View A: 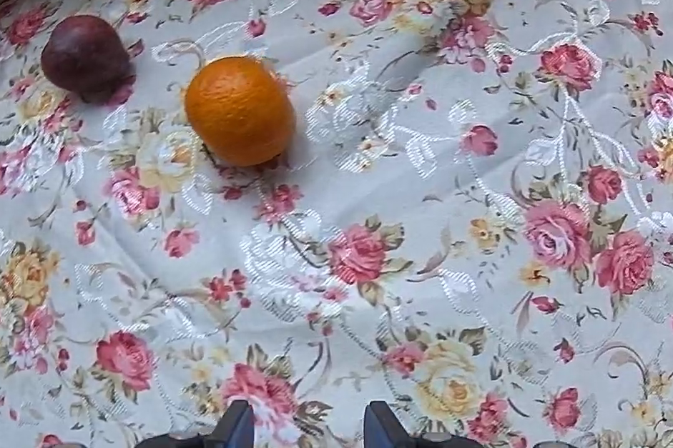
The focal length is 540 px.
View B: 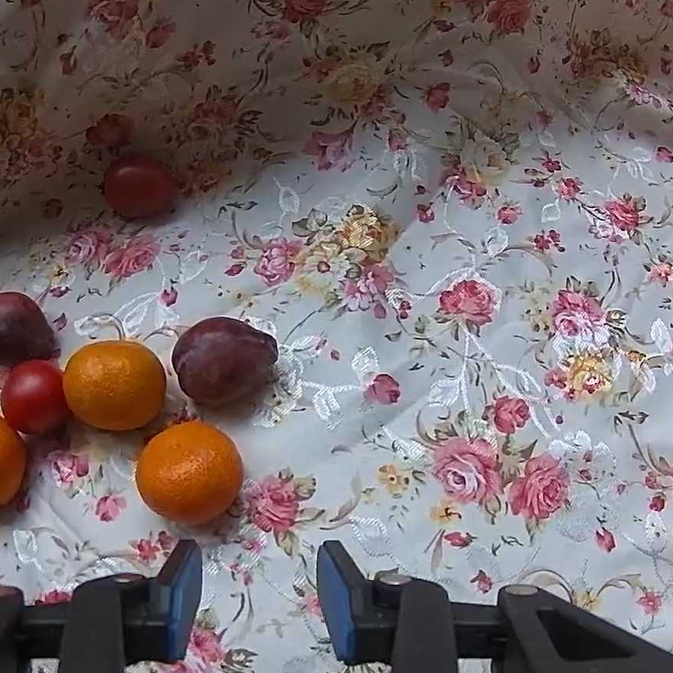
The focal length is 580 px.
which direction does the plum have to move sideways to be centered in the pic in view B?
Right.

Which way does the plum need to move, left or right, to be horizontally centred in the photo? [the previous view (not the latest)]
Right.

